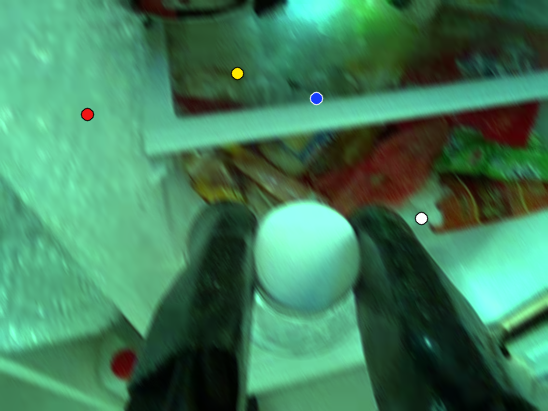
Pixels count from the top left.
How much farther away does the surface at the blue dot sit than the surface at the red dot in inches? 11.0 in
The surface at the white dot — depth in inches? 19.6 in
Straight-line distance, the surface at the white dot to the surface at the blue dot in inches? 8.7 in
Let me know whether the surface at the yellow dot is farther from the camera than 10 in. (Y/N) Y
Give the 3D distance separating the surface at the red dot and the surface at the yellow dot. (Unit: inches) 13.5 in
